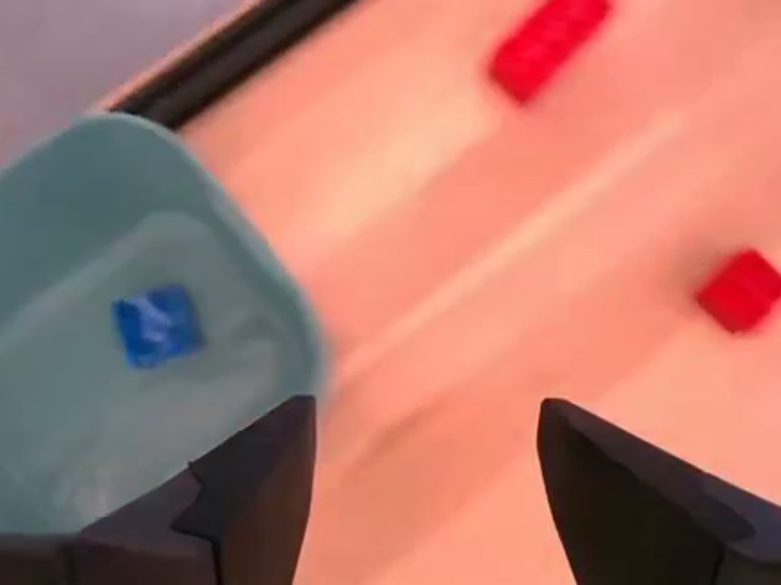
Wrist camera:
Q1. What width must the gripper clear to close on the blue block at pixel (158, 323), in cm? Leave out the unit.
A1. 3.5

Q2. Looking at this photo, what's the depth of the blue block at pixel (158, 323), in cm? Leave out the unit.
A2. 26.9

